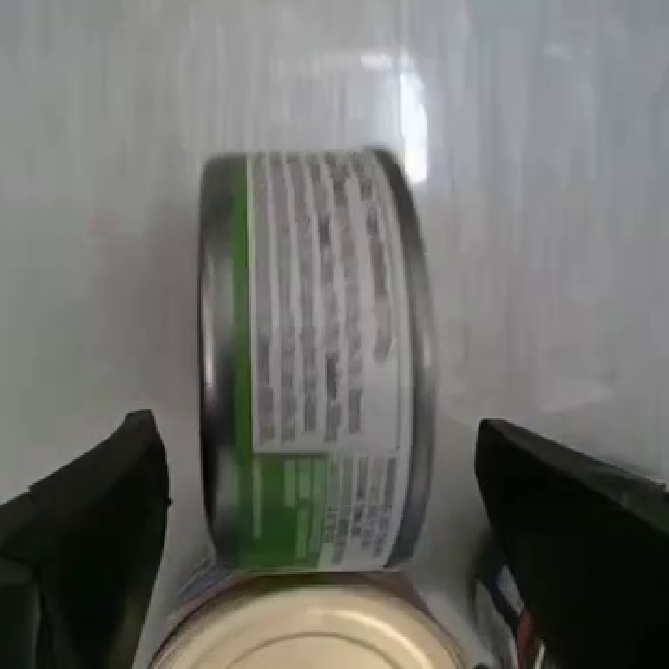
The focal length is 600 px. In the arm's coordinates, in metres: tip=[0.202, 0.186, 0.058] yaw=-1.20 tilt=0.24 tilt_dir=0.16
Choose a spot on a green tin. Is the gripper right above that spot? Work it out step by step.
Green tin: at (318, 355)
Going straight down, the gripper lands at: (331, 438)
Error right in the image ≈ -0.006 m
Error up in the image ≈ 0.020 m
Image right, in the arm's axes = (cos(yaw), sin(yaw)) = (cos(-1.20), sin(-1.20)) = (0.362, -0.932)
Image up, in the arm's axes = (-sin(yaw), cos(yaw)) = (0.932, 0.362)
Move = error right * image right + error up * image up = -0.006 * (0.362, -0.932) + 0.020 * (0.932, 0.362) = (0.016, 0.013) m
Target = tip + move = (0.202, 0.186) + (0.016, 0.013) = (0.218, 0.199) m
Distance to move = sqrt(0.016^2 + 0.013^2) = 0.021 m
Lined up (within 0.02 m)? 0.021 >= 0.02, so no
